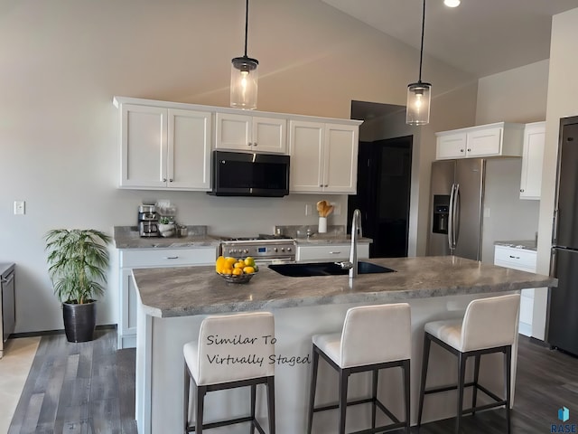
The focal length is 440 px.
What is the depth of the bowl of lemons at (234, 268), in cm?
227.3
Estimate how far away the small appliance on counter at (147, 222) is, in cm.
419.5
